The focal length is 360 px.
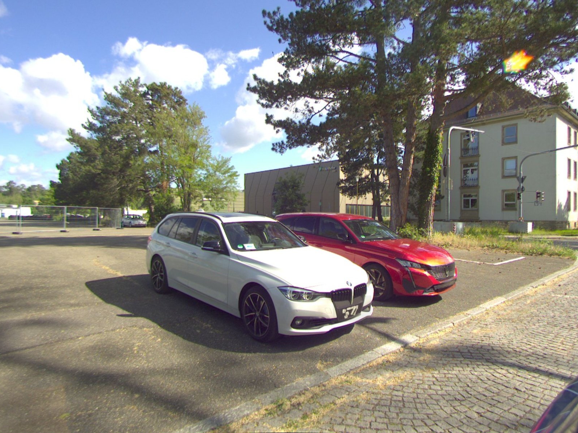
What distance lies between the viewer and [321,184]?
198 ft

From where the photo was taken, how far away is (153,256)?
260 inches

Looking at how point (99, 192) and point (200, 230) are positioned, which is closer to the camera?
point (200, 230)

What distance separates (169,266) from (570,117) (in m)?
47.0

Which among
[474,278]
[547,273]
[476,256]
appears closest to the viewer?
[474,278]

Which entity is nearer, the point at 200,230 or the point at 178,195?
the point at 200,230

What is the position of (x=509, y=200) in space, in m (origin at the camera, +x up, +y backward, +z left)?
(1.84, -41.61, -25.51)

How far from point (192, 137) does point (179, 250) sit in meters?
41.3

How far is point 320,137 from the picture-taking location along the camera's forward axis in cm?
1377

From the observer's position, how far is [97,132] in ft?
145

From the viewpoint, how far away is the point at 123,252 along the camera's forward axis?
1113 centimetres

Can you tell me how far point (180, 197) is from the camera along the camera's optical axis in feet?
139

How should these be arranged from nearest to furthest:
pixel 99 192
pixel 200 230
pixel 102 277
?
pixel 200 230 < pixel 102 277 < pixel 99 192

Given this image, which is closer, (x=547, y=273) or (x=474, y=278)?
(x=474, y=278)

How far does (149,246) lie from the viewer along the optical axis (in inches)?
269

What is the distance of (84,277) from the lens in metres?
7.33

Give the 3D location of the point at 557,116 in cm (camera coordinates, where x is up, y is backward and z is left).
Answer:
(962, -3575, -2674)

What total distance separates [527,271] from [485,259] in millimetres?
1956

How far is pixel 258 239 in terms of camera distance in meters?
6.56

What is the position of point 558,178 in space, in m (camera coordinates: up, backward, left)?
(3.70, -35.78, -26.75)

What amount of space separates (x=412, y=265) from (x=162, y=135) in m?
39.4

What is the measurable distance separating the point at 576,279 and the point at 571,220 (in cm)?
3777

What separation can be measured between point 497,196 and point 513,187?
5.65ft
